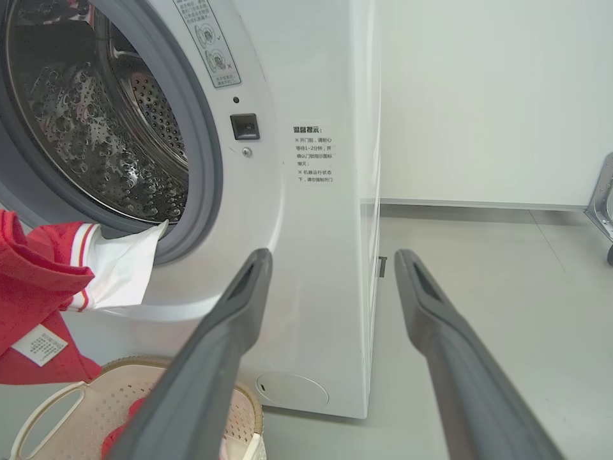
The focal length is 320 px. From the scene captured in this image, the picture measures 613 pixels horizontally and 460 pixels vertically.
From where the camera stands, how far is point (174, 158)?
0.669 m

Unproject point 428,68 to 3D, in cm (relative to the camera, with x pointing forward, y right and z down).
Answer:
(66.1, 26.3, -34.8)

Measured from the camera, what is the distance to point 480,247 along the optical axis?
75.8 cm

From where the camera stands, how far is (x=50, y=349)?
0.777 feet

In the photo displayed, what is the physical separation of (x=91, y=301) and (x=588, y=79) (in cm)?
89.7

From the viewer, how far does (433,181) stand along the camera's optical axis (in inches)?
31.85

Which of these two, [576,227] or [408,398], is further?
[576,227]

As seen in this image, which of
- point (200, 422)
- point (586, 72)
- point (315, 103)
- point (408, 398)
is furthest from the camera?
point (586, 72)

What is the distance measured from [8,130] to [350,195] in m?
0.394

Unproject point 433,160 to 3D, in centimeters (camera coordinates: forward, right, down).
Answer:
(77.6, 31.7, -17.5)

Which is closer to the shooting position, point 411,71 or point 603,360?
point 603,360

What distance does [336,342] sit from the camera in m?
0.340

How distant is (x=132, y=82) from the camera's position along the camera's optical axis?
0.586 meters

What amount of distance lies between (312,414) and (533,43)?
789mm

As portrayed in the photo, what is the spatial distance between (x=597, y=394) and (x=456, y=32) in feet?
2.240

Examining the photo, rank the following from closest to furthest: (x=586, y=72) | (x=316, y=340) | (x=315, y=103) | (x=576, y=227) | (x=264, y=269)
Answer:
(x=264, y=269) < (x=315, y=103) < (x=316, y=340) < (x=586, y=72) < (x=576, y=227)

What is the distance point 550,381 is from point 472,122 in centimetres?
53.9

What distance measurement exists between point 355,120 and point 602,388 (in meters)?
0.576

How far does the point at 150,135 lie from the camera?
64.4 cm

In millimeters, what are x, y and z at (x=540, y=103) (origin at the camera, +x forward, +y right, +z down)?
(643, 503, -272)

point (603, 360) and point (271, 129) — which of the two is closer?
point (271, 129)

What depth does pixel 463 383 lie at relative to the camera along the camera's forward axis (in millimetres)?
59

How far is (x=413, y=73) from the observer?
675 millimetres
